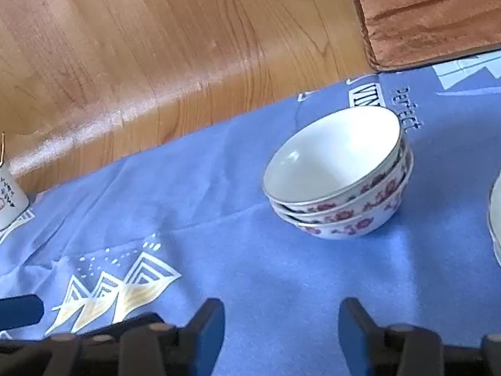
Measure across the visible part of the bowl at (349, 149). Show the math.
Physical size: about 9.0 cm
Edges: (268, 196), (400, 123)
Size in pixels = sqrt((400 - 268)^2 + (196 - 123)^2) = 151 px
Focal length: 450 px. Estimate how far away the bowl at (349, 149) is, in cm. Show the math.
Depth = focal length * physical size / size in pixels = 450 * 9.0 / 151 = 26.8 cm
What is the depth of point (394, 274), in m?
0.237
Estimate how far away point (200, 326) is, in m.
0.106
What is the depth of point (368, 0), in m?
0.497
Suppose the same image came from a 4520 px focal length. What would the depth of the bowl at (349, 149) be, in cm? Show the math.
Depth = focal length * physical size / size in pixels = 4520 * 9.0 / 151 = 269.4 cm
